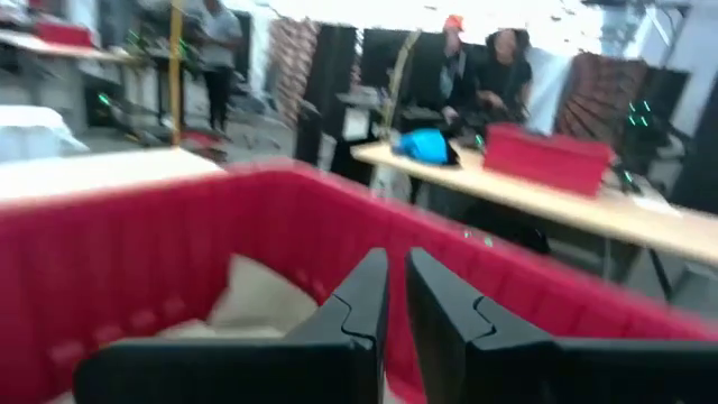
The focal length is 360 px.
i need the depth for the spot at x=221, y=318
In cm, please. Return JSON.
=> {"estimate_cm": 40.0}
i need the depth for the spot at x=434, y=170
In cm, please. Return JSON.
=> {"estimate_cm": 161.2}
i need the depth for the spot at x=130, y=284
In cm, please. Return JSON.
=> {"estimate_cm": 33.4}
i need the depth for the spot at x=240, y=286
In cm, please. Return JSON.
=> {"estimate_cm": 42.1}
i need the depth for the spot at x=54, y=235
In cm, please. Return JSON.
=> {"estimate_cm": 27.5}
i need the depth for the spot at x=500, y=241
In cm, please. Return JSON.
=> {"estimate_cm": 208.1}
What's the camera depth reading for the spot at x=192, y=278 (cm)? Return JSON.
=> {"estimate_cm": 38.7}
